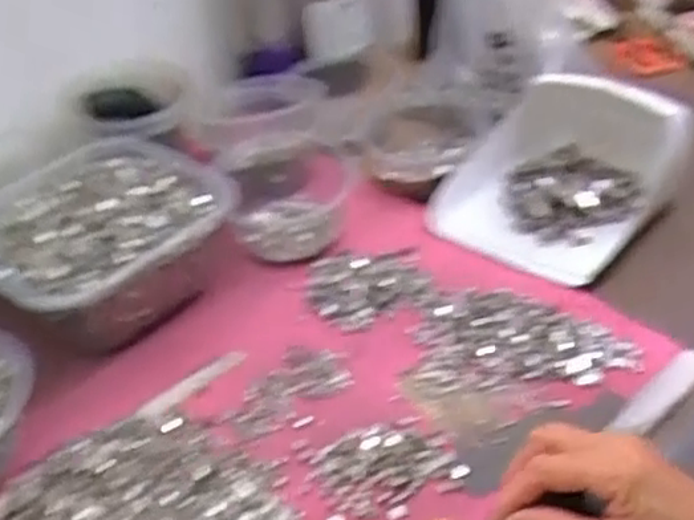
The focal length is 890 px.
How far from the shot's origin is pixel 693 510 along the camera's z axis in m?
0.43

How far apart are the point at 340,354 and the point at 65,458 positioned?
18.9 cm

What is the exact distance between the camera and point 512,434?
1.786ft

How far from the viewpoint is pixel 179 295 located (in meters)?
0.65

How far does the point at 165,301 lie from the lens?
0.64m

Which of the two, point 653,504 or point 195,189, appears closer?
point 653,504

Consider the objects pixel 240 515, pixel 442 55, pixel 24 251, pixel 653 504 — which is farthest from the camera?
pixel 442 55

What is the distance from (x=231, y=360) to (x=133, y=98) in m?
0.27

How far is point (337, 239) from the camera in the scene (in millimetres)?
701

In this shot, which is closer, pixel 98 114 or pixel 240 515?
pixel 240 515

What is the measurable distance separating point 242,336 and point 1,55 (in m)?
0.47

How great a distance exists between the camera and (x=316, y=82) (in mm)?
856

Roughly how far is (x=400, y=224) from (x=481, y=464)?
233mm

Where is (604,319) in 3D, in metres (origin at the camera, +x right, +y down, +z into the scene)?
(0.176, 0.040, 0.607)

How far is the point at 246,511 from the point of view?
1.654 ft

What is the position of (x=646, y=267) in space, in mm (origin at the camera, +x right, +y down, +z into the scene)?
(233, 6, 690)

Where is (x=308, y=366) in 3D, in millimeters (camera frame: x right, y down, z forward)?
(-26, 73, 603)

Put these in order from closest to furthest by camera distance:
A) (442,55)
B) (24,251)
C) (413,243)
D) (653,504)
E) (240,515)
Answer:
(653,504), (240,515), (24,251), (413,243), (442,55)

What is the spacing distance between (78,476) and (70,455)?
0.02 m

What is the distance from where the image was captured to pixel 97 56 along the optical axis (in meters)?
0.93

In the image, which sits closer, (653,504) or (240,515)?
(653,504)

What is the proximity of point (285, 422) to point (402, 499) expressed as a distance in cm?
9.6

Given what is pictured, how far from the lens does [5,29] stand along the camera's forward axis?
2.801ft
